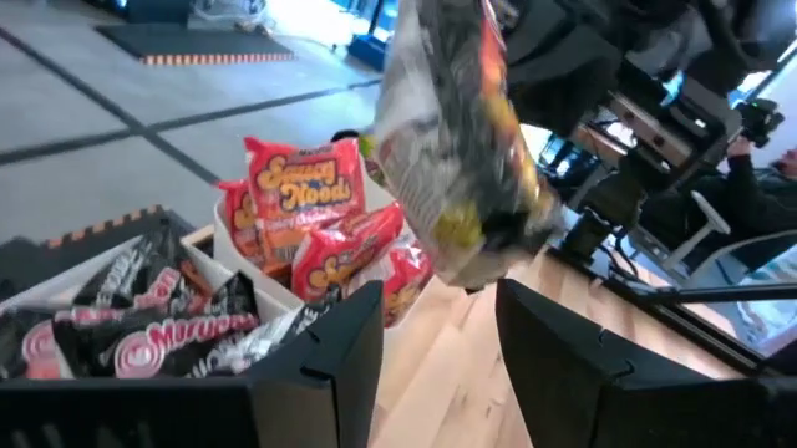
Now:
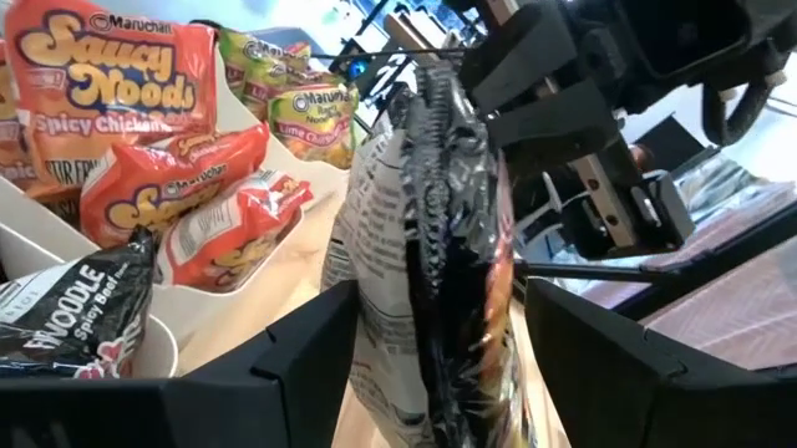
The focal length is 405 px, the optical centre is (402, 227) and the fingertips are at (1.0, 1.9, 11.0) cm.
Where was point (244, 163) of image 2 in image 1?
[389, 231]
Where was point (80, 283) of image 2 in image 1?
[305, 319]
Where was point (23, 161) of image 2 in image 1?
[257, 251]
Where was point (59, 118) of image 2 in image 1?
[277, 220]
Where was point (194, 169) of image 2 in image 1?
[357, 241]
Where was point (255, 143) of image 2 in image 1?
[395, 215]
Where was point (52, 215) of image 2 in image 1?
[278, 284]
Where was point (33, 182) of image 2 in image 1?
[265, 264]
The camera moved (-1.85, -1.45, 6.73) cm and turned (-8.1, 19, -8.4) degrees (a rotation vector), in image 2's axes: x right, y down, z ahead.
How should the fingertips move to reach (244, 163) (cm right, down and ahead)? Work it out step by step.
Same point in image 1: (389, 231)
Lens distortion: small
With the camera's turn undone = (389, 231) rotated by (8.1, -19, 8.4) degrees = (251, 159)
Shift in x = 251 − 244 = 7 px, too small to triangulate
Depth by eye ≈ 29.7 cm
Right of the camera = (x − centre x) × depth / focal length = (244 − 402) × 29.7 / 405 = -11.6 cm
Down from the camera = (y − centre y) × depth / focal length = (163 − 227) × 29.7 / 405 = -4.7 cm
Offset = (right, down, depth) − fingertips = (-11.6, -4.7, 29.7) − (1.0, 1.9, 11.0) = (-12.6, -6.6, 18.7) cm
If I closed now, would that point be between the fingertips? no
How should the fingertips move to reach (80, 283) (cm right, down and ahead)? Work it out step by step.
Same point in image 1: (305, 319)
Lens distortion: too large to triangulate
Depth by eye ≈ 16.3 cm
Right of the camera ≈ -13.2 cm
Down from the camera ≈ 2.3 cm
Offset = (right, down, depth) − fingertips = (-13.2, 2.3, 16.3) − (1.0, 1.9, 11.0) = (-14.2, 0.4, 5.3) cm
If I closed now, would that point be between the fingertips? no
